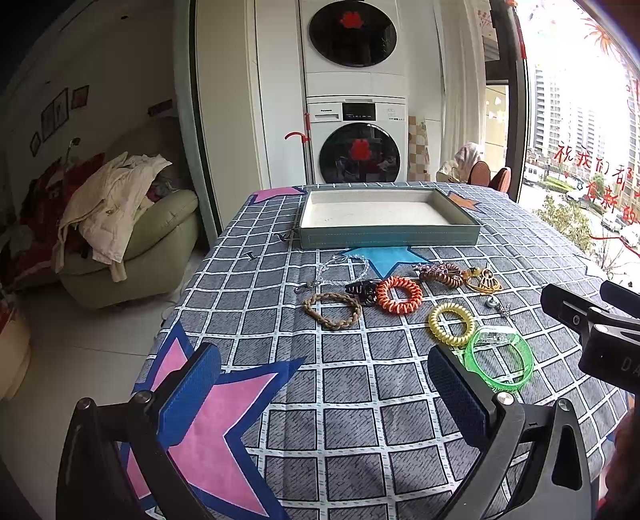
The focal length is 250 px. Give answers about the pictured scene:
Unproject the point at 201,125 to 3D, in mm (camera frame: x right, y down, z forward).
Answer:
(-594, -726, 943)

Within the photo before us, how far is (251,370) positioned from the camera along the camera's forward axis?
0.205 meters

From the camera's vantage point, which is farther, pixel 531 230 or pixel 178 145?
pixel 178 145

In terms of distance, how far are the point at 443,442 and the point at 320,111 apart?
1.492 metres

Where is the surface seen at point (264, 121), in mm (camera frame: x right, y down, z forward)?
(-344, -892, 1224)

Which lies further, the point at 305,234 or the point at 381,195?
the point at 381,195

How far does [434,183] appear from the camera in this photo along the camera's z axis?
2.135 ft

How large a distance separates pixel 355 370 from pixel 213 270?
258 millimetres

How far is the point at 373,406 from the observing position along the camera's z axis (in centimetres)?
16.8

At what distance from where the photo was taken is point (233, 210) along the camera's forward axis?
1221mm

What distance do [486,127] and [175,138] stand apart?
1.854 metres

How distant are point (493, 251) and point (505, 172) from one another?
2.921 feet

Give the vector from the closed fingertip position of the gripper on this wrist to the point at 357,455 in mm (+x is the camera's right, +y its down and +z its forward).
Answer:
(24, 88, 3)

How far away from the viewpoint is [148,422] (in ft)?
0.166

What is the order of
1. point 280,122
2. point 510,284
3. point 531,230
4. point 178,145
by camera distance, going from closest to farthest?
point 510,284 → point 531,230 → point 178,145 → point 280,122

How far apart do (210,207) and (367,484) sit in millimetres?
1348

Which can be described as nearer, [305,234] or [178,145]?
[305,234]

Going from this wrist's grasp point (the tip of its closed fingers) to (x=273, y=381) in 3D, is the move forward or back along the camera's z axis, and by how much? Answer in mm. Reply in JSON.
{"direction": "forward", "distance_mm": 62}

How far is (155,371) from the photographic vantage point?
195 millimetres

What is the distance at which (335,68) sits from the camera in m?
1.034

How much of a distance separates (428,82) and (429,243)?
158.6 cm

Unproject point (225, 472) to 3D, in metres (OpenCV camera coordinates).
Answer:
(-0.070, 0.143, 0.124)

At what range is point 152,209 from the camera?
35.59 inches

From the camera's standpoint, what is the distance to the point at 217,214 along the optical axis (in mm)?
1226

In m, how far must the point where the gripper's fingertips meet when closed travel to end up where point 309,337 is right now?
0.103

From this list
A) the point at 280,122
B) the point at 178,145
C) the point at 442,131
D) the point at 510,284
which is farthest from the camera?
the point at 442,131

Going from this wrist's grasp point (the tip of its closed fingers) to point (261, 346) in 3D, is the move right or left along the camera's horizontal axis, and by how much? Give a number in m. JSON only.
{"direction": "left", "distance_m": 0.060}
